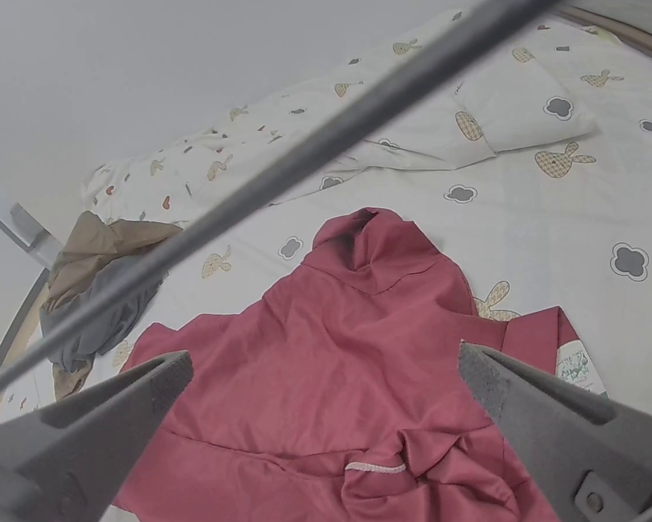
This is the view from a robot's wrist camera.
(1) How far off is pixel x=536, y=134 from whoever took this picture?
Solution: Depth: 35.5 cm.
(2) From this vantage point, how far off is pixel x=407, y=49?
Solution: Its depth is about 68.7 cm.
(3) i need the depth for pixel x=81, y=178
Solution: It's 122.9 cm away.
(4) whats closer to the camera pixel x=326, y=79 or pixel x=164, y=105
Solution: Closer: pixel x=326, y=79
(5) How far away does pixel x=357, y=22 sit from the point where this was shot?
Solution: About 73.5 cm.
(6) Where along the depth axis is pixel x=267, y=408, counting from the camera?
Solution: About 34.7 cm from the camera.
